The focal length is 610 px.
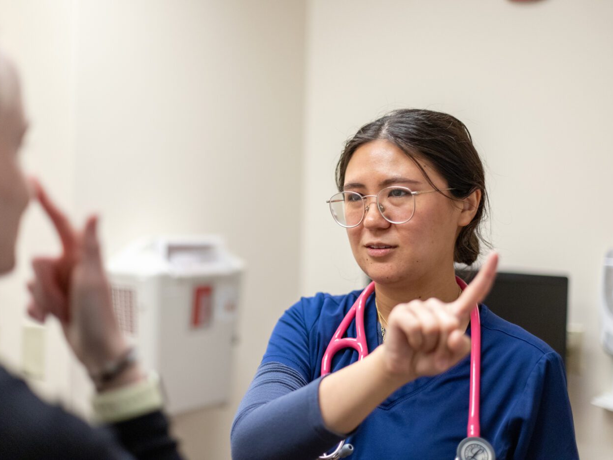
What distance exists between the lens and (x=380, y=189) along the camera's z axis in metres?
1.17

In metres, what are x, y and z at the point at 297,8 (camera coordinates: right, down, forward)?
(-0.04, -0.92, 2.52)

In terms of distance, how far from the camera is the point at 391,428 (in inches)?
40.7

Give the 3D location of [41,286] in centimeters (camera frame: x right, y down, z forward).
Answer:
(-23, 5, 52)

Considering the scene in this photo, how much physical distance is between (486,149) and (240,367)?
121cm

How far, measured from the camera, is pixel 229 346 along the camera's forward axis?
207cm

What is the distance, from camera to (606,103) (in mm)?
1841

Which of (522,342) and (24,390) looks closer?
(24,390)

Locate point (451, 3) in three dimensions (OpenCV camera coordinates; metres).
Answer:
(0.51, -0.79, 2.13)

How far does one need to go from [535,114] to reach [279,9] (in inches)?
43.4

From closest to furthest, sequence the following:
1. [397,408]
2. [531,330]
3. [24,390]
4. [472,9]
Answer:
[24,390] < [397,408] < [531,330] < [472,9]

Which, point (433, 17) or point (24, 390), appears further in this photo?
point (433, 17)

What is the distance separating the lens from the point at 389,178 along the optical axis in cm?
116

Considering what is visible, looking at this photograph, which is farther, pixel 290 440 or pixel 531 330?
pixel 531 330

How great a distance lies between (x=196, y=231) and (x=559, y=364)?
1.39m

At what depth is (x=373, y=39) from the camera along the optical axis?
2.33m

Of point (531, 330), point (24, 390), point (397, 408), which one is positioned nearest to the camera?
point (24, 390)

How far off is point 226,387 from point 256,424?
3.92ft

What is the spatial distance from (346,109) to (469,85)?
519 millimetres

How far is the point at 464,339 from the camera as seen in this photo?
2.28 feet

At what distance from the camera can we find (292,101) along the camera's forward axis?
251 centimetres

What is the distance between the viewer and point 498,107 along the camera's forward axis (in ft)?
6.61

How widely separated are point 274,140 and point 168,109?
20.5 inches
